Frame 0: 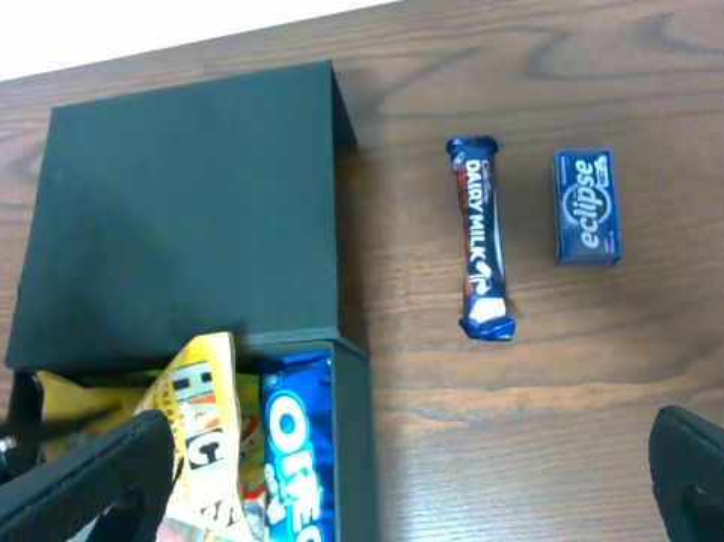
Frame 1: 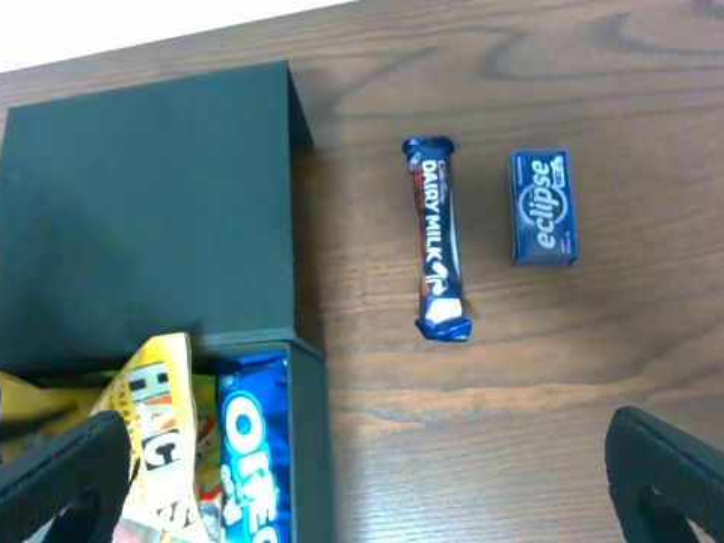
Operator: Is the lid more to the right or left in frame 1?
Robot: Left.
